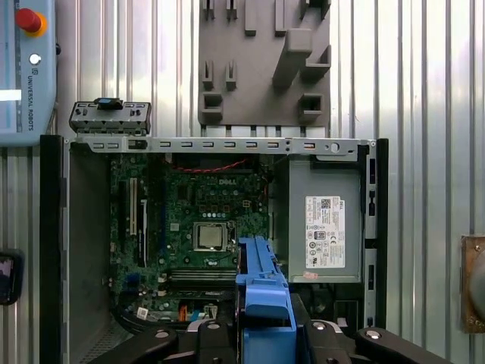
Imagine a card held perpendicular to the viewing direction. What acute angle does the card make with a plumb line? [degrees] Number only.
89
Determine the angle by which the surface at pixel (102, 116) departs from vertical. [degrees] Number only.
72
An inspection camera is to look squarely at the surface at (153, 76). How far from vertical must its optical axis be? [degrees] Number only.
0
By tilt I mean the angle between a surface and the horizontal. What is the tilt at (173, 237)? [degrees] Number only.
1
